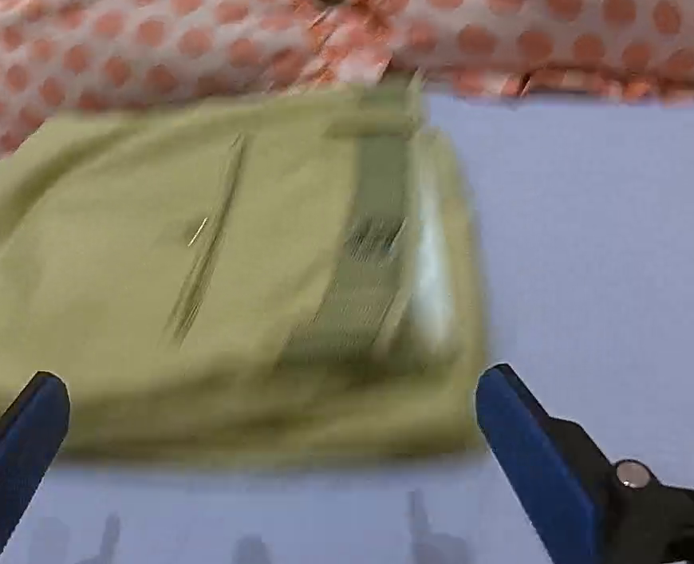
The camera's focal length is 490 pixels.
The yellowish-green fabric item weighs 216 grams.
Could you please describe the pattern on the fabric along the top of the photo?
It has orange-pink polka dots on a pale background.
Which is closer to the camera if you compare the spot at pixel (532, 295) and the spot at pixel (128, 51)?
the spot at pixel (532, 295)
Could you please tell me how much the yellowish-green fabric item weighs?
216 grams
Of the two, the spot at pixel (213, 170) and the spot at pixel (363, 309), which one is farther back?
the spot at pixel (213, 170)
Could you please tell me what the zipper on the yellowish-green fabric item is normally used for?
It is normally used for opening and closing a pocket or compartment.
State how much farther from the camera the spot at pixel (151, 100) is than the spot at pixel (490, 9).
around 7.1cm
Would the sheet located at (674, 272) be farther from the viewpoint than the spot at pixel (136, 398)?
yes
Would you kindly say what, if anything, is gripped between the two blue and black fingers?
Nothing appears to be gripped, as the two fingers are wide open.
